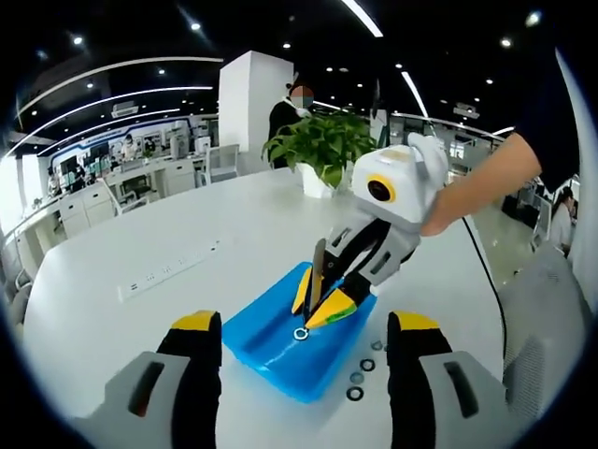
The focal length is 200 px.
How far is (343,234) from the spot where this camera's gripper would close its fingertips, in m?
0.103

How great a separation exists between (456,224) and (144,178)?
13.633 ft

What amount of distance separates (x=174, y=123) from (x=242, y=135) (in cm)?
342.9

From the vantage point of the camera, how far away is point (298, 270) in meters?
0.276

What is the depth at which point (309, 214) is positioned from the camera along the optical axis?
1.914ft

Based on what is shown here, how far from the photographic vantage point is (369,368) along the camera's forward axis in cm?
17.7

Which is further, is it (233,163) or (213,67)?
(213,67)

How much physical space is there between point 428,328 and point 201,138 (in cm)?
371.0

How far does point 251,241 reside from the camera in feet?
1.443

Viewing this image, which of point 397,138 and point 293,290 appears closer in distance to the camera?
point 293,290

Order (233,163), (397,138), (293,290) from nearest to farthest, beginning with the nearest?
1. (293,290)
2. (233,163)
3. (397,138)

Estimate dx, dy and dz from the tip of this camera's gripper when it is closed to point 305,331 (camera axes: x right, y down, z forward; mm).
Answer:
(-1, 78, 113)

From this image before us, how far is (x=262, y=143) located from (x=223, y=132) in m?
0.864

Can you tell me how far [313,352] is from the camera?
20.1 cm

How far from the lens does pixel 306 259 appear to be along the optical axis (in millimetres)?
383

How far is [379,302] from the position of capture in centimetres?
27.5

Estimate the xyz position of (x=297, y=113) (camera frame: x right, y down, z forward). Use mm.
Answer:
(-42, -899, 1409)

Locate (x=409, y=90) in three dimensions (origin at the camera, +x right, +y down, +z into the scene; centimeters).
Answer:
(272.7, -344.7, 360.6)

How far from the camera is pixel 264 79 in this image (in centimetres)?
259.9

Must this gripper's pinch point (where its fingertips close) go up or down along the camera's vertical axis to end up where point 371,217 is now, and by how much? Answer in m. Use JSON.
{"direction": "up", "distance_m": 0.067}

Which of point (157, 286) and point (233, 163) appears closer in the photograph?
point (157, 286)

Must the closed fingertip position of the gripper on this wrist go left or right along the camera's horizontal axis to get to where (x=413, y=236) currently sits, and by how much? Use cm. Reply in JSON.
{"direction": "right", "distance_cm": 9.8}

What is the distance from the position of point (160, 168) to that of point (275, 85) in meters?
2.331

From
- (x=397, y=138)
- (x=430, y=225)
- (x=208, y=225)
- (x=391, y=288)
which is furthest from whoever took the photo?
(x=397, y=138)

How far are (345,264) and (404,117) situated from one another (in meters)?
6.494

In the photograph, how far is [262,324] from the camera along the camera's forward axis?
226 millimetres

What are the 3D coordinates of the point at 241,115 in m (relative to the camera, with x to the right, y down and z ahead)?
(-0.999, -1.790, 2.751)
